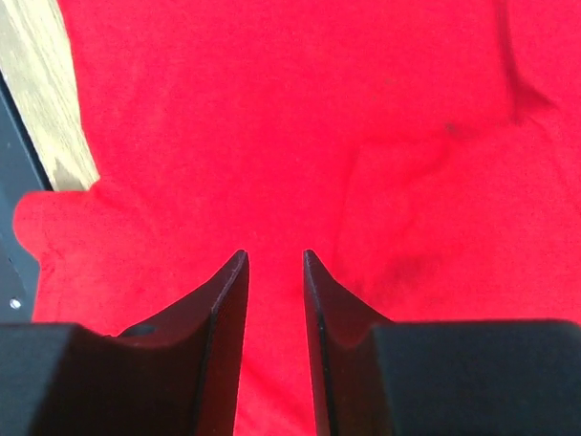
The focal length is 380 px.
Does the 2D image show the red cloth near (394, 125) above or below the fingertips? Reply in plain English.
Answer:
In the 2D image, the red cloth near (394, 125) is above the fingertips.
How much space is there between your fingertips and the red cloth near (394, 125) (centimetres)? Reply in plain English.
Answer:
Distance is 8.6 centimetres.
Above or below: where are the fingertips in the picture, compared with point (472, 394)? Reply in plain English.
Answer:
In the picture, the fingertips are above point (472, 394).
